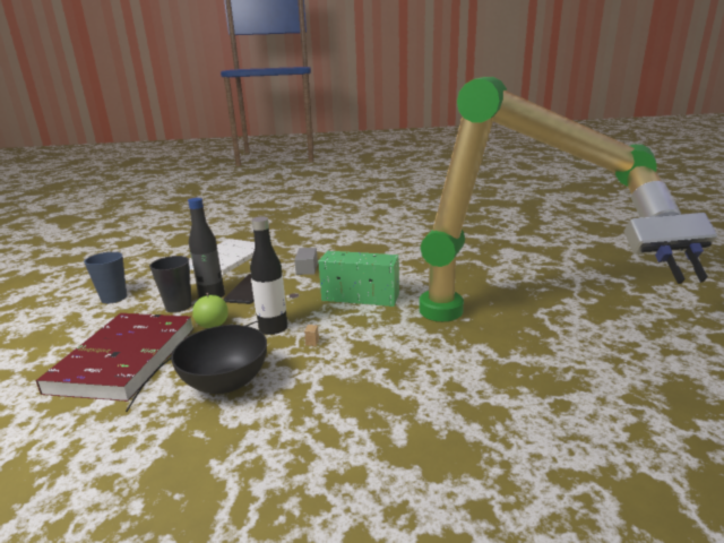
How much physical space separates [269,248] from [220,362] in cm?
22.6

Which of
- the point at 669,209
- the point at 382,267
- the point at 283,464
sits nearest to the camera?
the point at 283,464

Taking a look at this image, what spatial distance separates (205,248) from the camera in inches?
42.44

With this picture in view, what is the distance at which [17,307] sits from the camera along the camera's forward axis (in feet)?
3.717

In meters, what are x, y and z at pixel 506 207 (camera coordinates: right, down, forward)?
(0.504, -0.223, 1.719)

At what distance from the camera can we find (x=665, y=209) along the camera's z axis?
0.860 meters

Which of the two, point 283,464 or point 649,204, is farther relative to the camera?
point 649,204

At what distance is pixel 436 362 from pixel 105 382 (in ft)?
1.813

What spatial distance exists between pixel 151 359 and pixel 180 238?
750mm

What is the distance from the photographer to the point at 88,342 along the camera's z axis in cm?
91.9

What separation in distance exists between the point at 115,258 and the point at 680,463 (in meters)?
1.151

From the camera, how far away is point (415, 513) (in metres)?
0.587

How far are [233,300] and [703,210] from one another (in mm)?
1512

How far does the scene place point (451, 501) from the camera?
0.600 m

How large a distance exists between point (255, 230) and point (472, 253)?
0.654 metres

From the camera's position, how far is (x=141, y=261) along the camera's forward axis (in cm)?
136.6

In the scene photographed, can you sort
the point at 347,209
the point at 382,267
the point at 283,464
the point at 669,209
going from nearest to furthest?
the point at 283,464, the point at 669,209, the point at 382,267, the point at 347,209

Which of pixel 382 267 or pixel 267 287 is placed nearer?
pixel 267 287

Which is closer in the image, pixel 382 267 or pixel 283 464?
pixel 283 464

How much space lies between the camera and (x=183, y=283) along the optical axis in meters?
1.060

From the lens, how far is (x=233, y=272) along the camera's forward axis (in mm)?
1277

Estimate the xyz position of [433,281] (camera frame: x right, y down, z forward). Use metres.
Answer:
(0.145, 0.019, 0.991)

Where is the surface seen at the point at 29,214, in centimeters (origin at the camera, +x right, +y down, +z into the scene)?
(-125.0, -21.5, 185.3)
